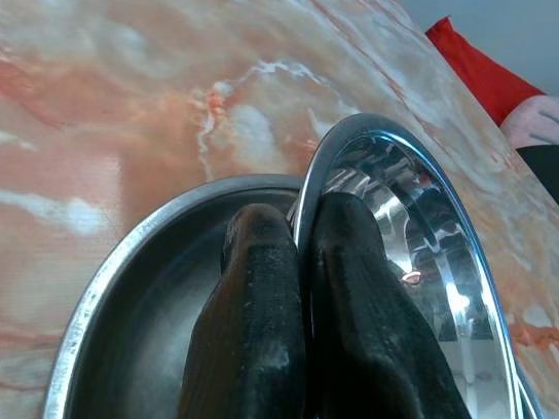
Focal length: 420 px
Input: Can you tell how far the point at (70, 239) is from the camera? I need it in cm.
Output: 15.1 centimeters.
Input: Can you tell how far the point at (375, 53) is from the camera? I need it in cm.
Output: 44.2 centimeters.
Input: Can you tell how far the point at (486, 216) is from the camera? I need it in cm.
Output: 34.7 centimeters.
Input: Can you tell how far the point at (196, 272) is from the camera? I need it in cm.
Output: 15.6 centimeters.
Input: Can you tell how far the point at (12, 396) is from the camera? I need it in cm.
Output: 11.6 centimeters.
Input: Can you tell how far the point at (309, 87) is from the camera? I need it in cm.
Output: 31.6 centimeters.
